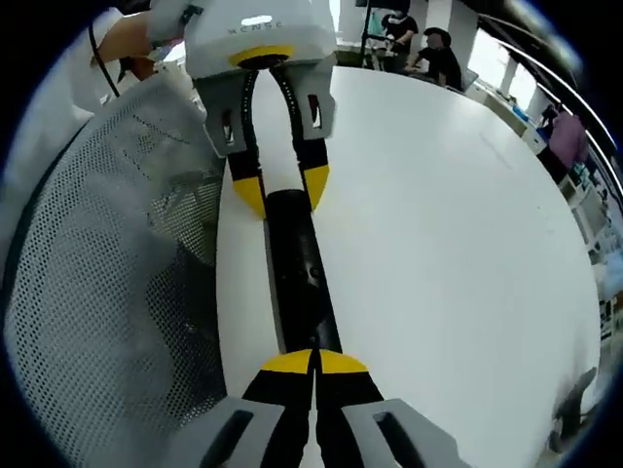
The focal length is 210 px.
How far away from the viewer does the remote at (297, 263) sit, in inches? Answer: 6.2in
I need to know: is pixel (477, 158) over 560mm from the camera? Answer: No
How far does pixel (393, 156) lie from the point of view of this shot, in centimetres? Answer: 24.2cm
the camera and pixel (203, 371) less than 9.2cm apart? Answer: No
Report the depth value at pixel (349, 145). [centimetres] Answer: 24.7cm
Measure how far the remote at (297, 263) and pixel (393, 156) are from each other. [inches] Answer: 7.9in
